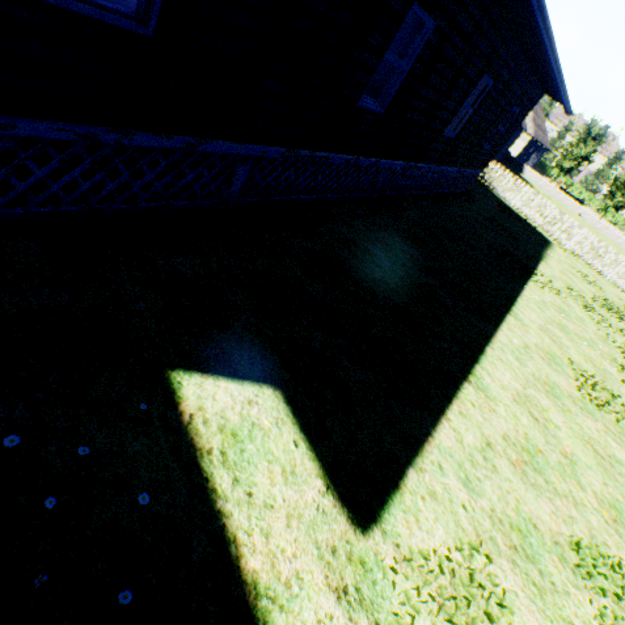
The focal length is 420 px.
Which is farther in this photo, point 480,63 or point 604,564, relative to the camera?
point 480,63

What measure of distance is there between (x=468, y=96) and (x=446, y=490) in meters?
9.67

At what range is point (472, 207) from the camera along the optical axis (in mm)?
16624

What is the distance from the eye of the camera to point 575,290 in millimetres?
14994

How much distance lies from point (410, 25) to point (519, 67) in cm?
847

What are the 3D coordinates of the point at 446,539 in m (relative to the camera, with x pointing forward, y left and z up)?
(3.92, -1.26, -2.14)

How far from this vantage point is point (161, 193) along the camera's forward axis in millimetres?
5316

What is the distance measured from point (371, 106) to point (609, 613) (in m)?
7.66

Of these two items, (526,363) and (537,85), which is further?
(537,85)

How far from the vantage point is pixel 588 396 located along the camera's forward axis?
831cm

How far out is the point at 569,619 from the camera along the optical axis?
3.96 meters

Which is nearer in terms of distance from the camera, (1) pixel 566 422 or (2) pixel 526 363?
(1) pixel 566 422

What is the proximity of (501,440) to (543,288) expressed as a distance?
8850 mm

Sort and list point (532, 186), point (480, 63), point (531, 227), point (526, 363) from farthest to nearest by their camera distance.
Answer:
1. point (532, 186)
2. point (531, 227)
3. point (480, 63)
4. point (526, 363)

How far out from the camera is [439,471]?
4.55m

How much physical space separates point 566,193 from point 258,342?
55.8 meters

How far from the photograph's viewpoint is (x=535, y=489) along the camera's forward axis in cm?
518

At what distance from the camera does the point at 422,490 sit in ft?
13.8

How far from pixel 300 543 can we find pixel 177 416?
4.56ft

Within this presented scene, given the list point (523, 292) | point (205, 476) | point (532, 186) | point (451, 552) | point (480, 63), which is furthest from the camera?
point (532, 186)

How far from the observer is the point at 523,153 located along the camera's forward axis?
5339cm

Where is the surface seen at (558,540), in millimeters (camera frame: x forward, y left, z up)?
(4704, -2807, -2596)

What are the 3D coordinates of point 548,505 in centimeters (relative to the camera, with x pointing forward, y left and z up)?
(508, -290, -237)
